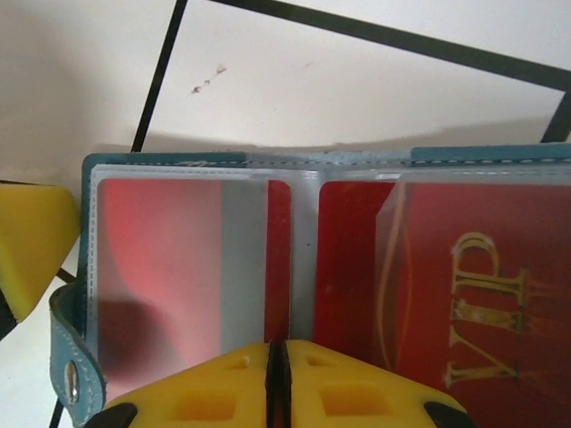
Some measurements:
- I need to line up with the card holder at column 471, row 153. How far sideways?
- About 3.5 cm to the right.
